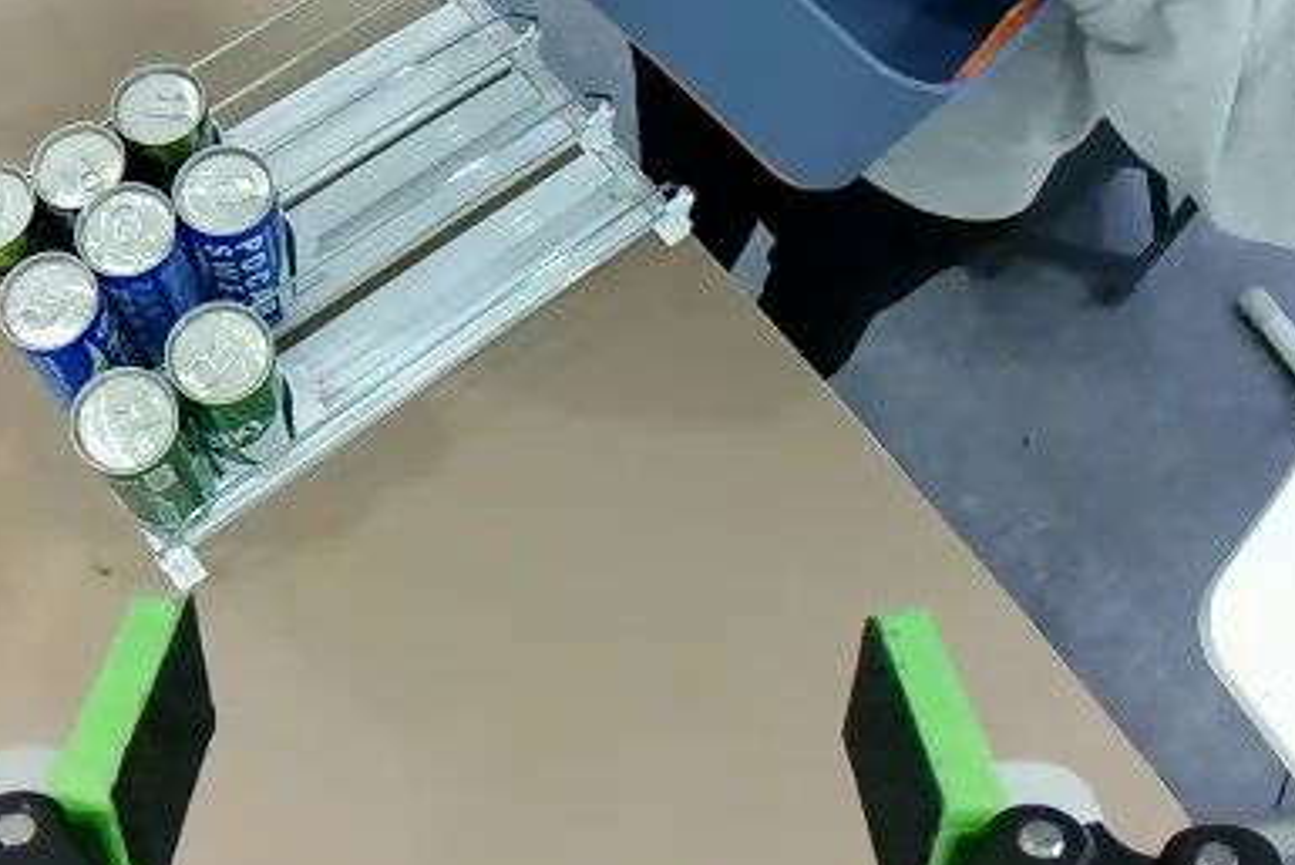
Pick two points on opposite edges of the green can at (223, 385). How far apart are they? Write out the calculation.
Real span: about 4.6 cm
Edges: (183, 396), (278, 372)
Span in the image = sqrt((278 - 183)^2 + (396 - 372)^2) = 98 px
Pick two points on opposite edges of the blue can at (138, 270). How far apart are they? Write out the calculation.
Real span: about 4.4 cm
Edges: (105, 291), (180, 246)
Span in the image = sqrt((180 - 105)^2 + (291 - 246)^2) = 87 px
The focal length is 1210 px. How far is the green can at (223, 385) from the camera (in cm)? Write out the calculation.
Depth = focal length * real span / span in the image = 1210 * 4.6 / 98 = 56.8 cm
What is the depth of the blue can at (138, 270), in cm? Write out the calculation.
Depth = focal length * real span / span in the image = 1210 * 4.4 / 87 = 61.2 cm
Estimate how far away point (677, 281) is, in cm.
74.7
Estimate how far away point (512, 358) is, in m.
0.718
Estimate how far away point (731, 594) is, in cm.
67.0
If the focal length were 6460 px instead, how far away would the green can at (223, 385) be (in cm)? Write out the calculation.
Depth = focal length * real span / span in the image = 6460 * 4.6 / 98 = 303.2 cm
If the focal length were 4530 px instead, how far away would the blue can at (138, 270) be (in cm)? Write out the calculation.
Depth = focal length * real span / span in the image = 4530 * 4.4 / 87 = 229.1 cm
